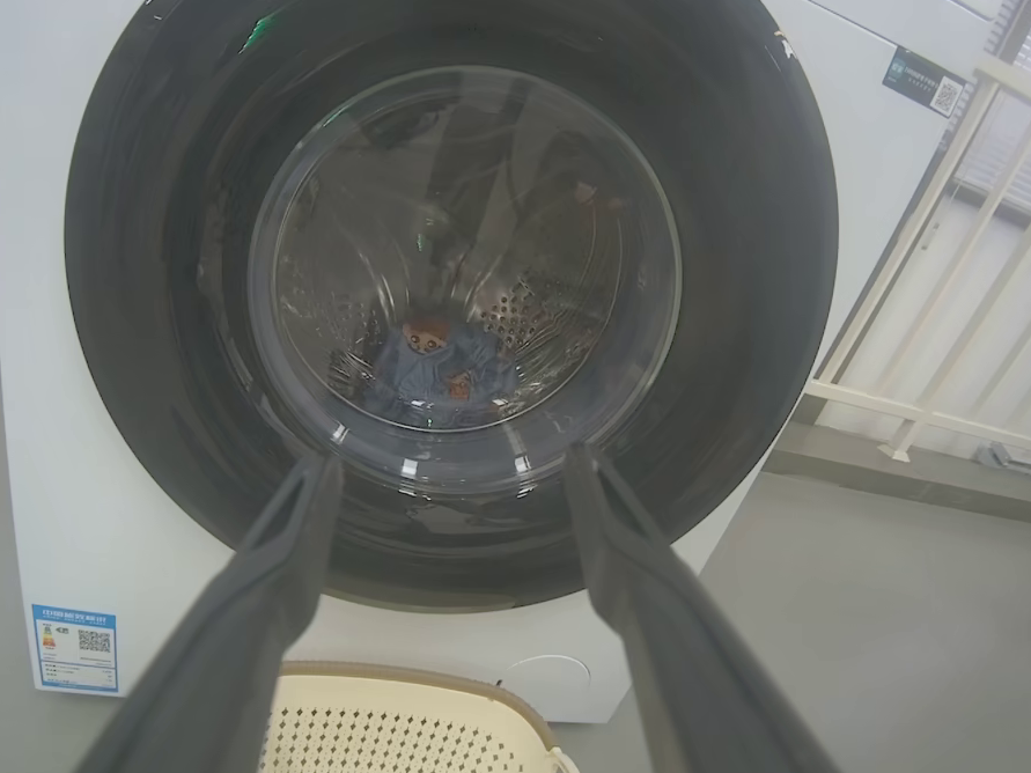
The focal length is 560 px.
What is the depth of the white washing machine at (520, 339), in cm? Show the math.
Real size ~ 53.4 cm
Edges: (0, 339), (830, 339)
Apparent size = 830 - 0 = 830 px
Depth = focal length * real size / apparent size = 560 * 53.4 / 830 = 36.0 cm
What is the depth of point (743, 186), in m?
0.332
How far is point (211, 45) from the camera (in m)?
0.276
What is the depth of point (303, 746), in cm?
46.9
